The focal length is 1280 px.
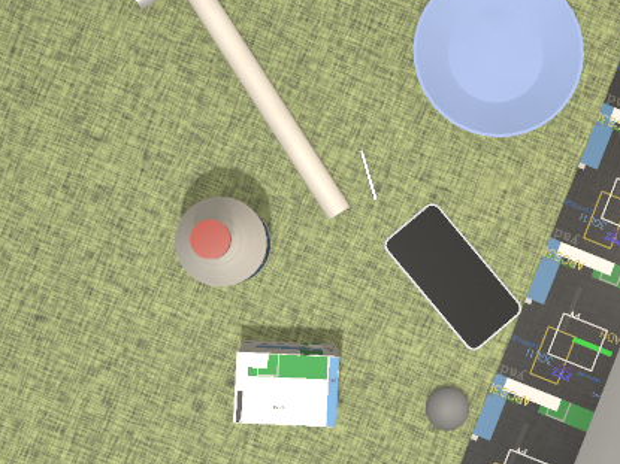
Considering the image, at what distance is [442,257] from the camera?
125.7cm

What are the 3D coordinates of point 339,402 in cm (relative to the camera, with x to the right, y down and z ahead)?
(3.0, 16.8, 126.2)

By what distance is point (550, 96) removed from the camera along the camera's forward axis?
1.254 m

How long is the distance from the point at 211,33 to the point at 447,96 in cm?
23.9

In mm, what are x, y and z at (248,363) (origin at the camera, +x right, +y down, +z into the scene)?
(-52, 113, 1100)

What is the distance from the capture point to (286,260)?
4.149ft

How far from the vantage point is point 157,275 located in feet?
4.147

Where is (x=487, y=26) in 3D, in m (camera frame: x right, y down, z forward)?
(0.177, -0.206, 1.267)

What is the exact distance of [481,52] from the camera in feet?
4.153

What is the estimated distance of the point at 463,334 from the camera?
4.118ft

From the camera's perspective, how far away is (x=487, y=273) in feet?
4.123

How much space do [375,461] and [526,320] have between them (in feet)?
2.440

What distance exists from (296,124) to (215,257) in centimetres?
31.6

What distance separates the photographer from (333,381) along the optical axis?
109.9cm

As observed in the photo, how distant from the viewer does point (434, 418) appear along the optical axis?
122.7 cm
